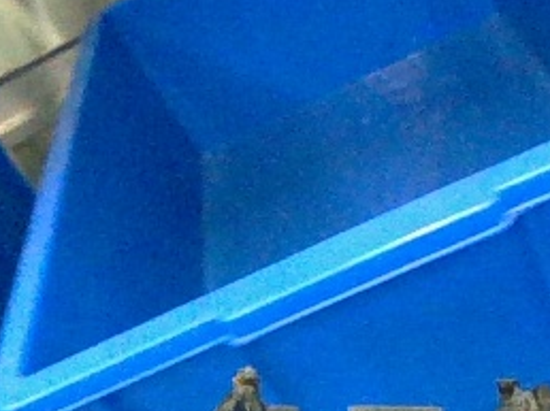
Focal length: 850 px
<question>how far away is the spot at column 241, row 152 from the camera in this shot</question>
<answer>77.5 centimetres or so.</answer>
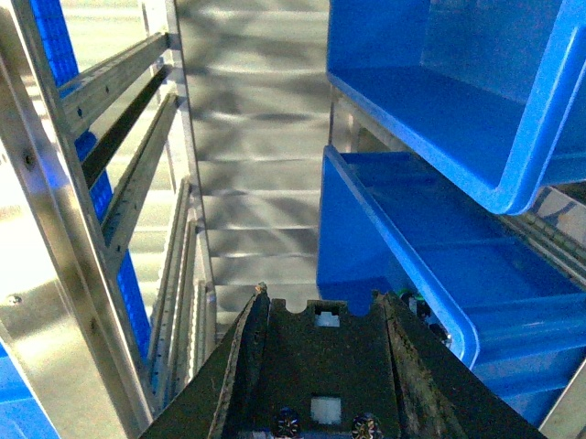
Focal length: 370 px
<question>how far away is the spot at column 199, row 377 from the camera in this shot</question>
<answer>6.7 centimetres or so.</answer>
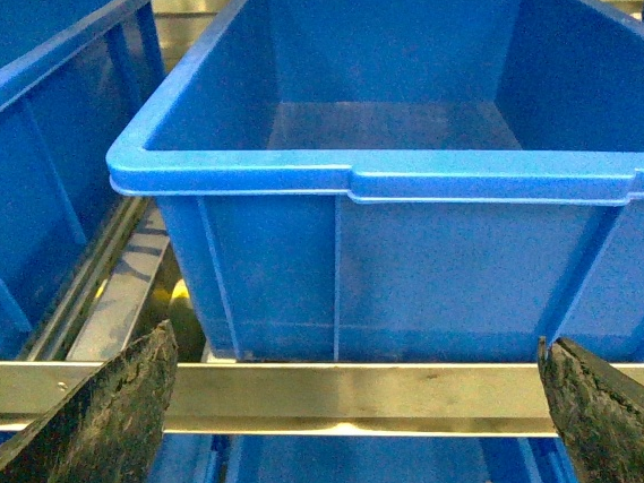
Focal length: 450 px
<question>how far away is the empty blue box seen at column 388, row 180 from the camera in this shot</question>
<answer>18.8 centimetres or so.</answer>
